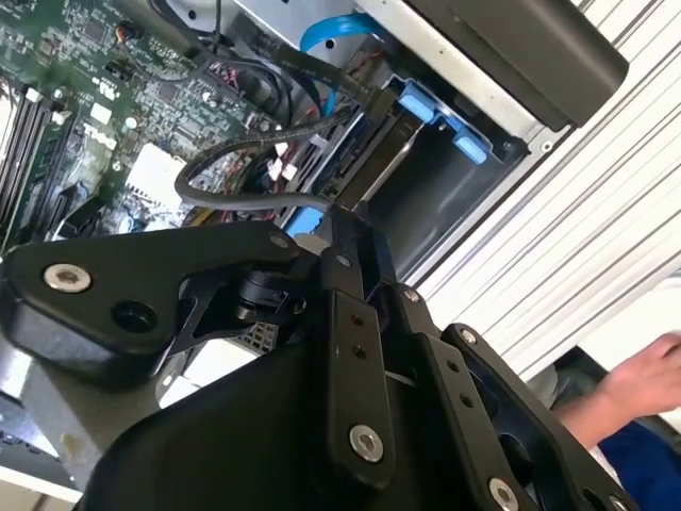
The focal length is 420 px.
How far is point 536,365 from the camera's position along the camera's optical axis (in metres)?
0.471

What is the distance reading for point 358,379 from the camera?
7.7cm

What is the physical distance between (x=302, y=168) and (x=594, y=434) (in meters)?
0.585

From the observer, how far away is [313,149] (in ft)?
0.847

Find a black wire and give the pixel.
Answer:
(228,194)

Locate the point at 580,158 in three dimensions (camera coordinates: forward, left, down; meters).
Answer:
(0.347, -0.201, -0.080)

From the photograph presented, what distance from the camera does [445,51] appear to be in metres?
0.163

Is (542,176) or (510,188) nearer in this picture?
(510,188)

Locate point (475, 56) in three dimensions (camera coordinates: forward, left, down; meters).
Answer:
(0.163, -0.053, -0.077)

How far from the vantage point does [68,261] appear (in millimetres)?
72

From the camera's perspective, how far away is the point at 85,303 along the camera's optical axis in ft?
0.218

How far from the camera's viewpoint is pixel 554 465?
8.5cm

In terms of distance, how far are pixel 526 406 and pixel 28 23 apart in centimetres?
38.4

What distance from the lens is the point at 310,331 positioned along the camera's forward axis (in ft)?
0.322

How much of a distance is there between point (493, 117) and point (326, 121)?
3.13 inches

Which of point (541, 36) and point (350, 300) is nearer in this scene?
point (350, 300)

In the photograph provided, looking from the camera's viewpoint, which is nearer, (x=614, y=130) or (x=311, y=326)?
(x=311, y=326)

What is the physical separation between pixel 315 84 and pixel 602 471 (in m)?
0.202
